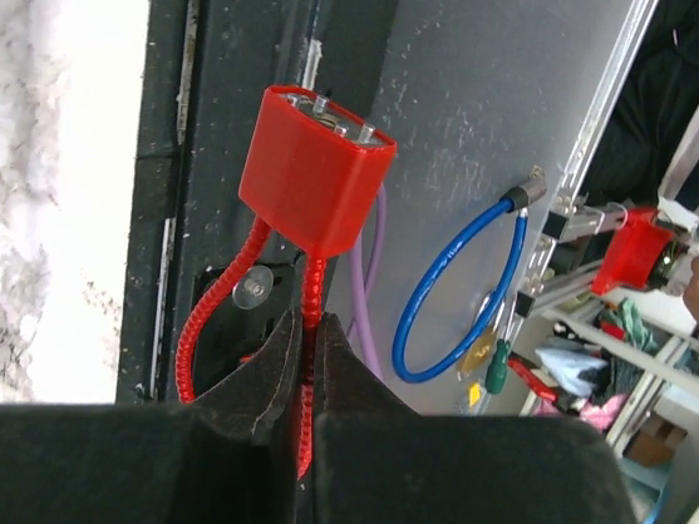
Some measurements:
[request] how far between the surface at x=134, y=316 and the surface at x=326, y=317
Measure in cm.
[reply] 16.8 centimeters.
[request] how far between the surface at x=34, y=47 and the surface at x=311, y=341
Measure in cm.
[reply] 15.7 centimeters.
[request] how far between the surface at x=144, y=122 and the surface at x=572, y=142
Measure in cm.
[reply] 51.7 centimeters.
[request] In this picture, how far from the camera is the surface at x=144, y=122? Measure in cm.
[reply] 22.3 centimeters.
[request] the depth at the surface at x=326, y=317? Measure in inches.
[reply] 5.5 inches.
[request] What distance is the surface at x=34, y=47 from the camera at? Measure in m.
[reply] 0.178 meters.
